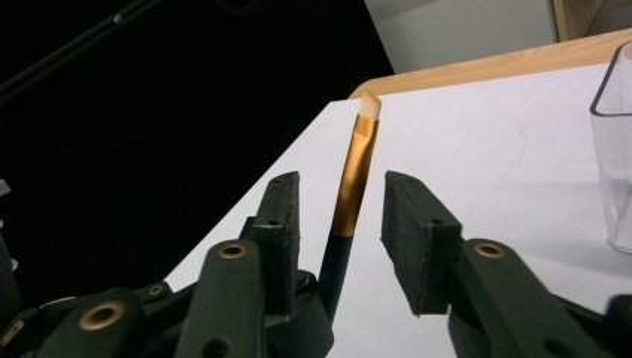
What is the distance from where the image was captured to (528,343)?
0.045 meters

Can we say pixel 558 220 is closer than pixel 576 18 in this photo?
Yes

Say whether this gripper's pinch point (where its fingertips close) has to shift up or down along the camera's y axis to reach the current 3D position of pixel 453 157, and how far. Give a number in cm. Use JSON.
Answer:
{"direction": "up", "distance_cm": 2.8}

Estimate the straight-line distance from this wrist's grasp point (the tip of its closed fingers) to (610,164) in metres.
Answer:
0.137

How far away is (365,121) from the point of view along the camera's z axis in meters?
0.086

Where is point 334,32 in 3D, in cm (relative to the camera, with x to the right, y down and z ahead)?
(8.7, -65.6, 144.8)

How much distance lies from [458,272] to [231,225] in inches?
16.64

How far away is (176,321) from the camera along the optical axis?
0.069 metres

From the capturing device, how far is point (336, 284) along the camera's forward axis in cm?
10.1

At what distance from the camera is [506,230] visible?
0.770 ft

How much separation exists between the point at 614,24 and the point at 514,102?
1439mm

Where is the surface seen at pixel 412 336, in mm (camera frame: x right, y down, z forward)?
(65, 106, 217)

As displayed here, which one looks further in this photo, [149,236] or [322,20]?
[322,20]

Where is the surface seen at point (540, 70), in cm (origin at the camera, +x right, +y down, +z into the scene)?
(26.1, -12.5, 37.3)

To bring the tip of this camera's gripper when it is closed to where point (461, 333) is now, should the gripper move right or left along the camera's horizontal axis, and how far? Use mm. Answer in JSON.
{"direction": "right", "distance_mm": 22}

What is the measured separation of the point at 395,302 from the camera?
0.791ft

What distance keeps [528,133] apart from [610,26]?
58.12 inches

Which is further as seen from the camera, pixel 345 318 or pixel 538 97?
pixel 538 97

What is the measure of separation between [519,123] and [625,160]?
175 mm

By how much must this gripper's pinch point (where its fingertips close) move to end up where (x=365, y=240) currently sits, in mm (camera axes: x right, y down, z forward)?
(39, 52, 192)

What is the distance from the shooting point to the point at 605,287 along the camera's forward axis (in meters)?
0.179

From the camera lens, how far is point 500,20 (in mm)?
1253

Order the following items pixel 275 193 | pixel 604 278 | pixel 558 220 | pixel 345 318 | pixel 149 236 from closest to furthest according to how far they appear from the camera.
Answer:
pixel 275 193
pixel 604 278
pixel 558 220
pixel 345 318
pixel 149 236

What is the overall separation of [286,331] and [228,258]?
3.8cm

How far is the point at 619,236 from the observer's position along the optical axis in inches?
7.10

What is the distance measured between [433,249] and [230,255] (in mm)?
44

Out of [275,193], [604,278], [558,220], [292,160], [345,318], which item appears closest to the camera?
[275,193]
